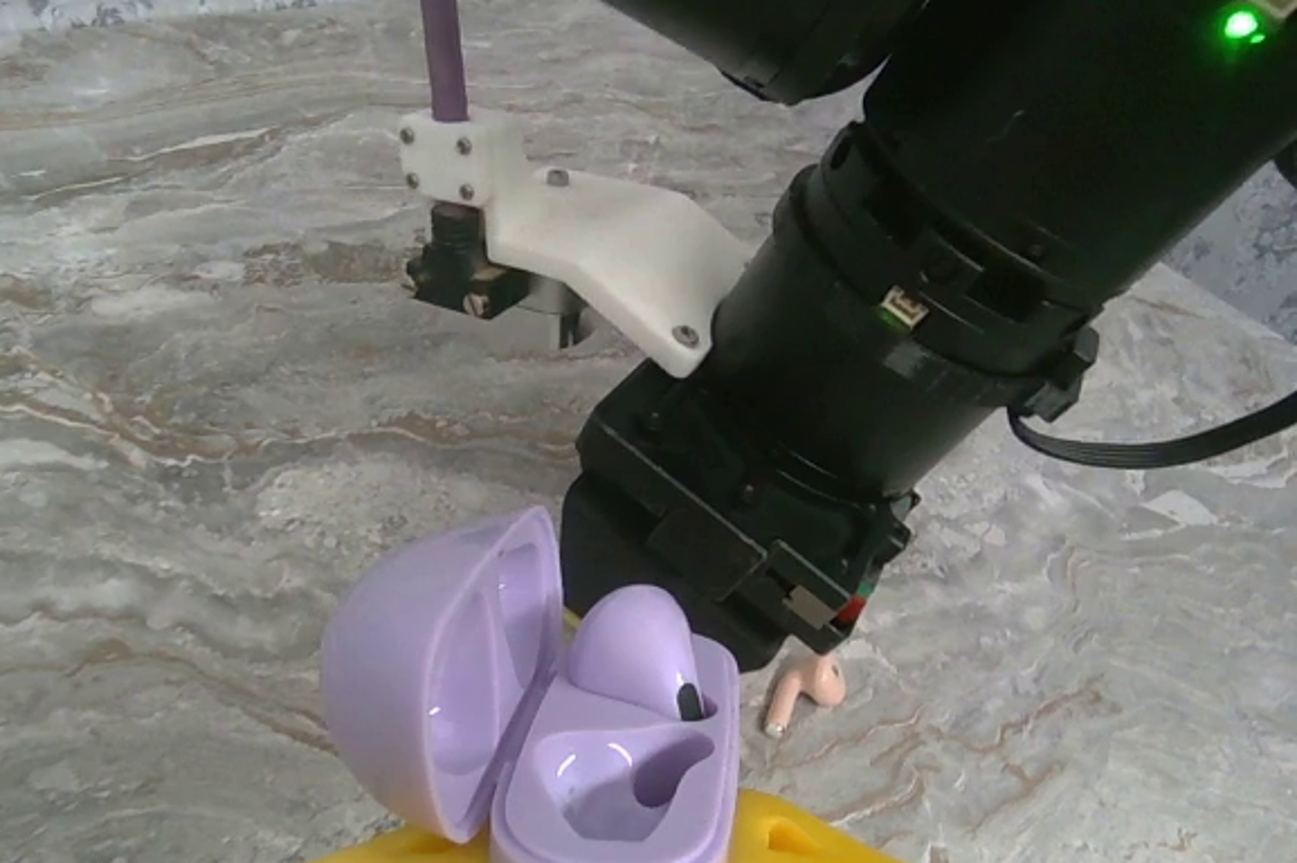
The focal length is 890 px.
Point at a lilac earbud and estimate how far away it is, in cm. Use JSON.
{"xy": [630, 652], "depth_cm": 8.8}
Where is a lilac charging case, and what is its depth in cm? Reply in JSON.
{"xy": [594, 754], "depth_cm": 8.2}
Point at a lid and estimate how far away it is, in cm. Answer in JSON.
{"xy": [446, 641], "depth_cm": 7.4}
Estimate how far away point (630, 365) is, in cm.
34.8
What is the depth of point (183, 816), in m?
0.202
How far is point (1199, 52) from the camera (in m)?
0.113
